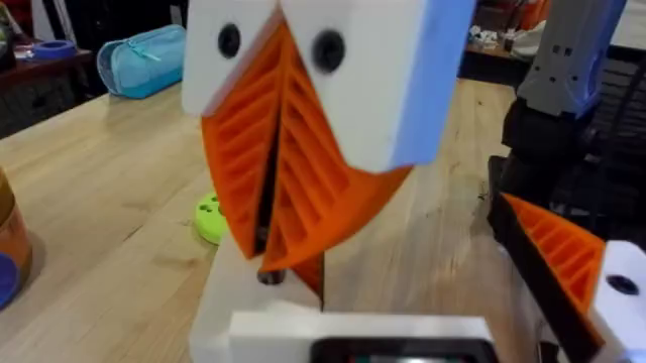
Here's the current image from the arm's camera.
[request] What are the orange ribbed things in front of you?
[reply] Gripper fingers.
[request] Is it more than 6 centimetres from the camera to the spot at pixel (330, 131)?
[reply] Yes.
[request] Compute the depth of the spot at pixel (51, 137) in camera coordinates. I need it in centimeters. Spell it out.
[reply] Fifty-seven centimetres.
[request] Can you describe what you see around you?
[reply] I see a light wooden table with orange ribbed gripper fingers on white mounts in the foreground, and a white object between them and the tabletop. A bright green item sits just behind the fingers, and a light blue zippered pouch lies near the back edge. On the right is a grey and black robot arm with another orange gripper, and the background is cluttered.
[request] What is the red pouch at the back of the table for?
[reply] The pouch is light blue, not red; its use isn't clear.
